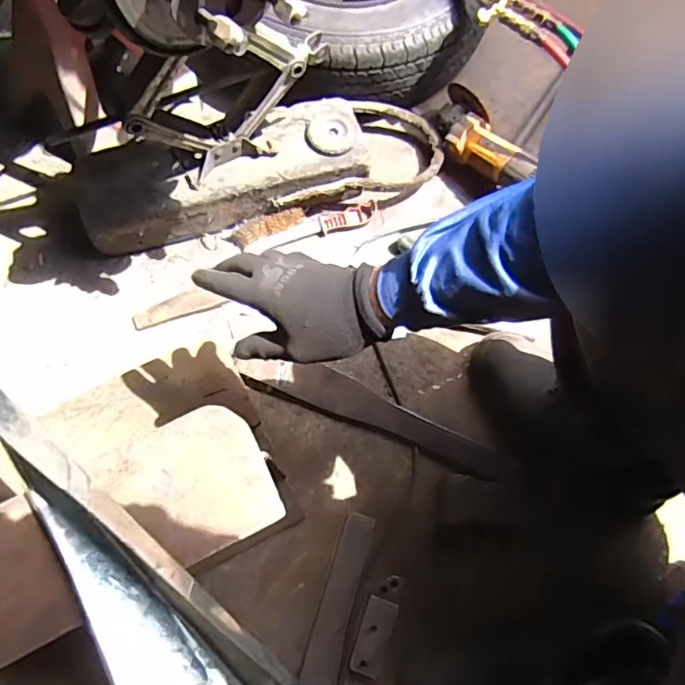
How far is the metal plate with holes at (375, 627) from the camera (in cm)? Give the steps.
Opposite edges: (392, 575), (362, 677)
Actual span ≈ 12.9 cm
Span in pixels = √((392 − 362)² + (677 − 575)²) = 106 px
Focal length ≈ 530 px
Depth = focal length × actual span / span in pixels = 530 × 12.9 / 106 = 64.5 cm
